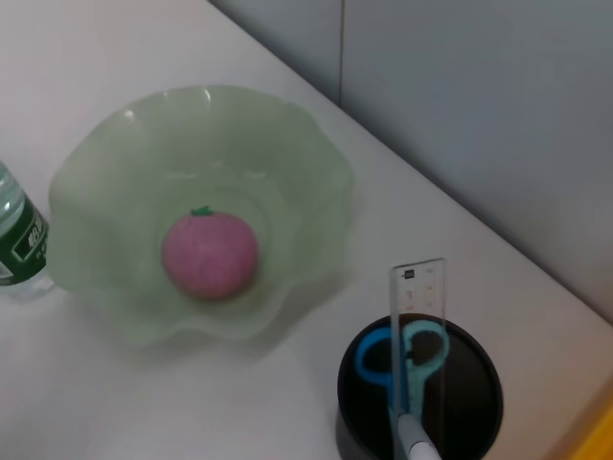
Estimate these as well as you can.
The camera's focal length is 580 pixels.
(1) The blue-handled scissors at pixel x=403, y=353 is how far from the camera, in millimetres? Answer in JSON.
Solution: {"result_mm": 305}
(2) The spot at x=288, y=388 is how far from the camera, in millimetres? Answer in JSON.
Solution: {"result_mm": 398}
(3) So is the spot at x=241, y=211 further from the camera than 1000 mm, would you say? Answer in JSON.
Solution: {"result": false}
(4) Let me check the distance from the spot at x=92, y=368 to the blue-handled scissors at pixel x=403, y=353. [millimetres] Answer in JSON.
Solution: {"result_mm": 227}
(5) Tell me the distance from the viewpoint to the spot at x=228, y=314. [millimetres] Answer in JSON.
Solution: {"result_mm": 424}
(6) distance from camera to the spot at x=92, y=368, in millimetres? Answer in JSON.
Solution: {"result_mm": 406}
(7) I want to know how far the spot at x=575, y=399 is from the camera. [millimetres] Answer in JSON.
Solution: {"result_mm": 395}
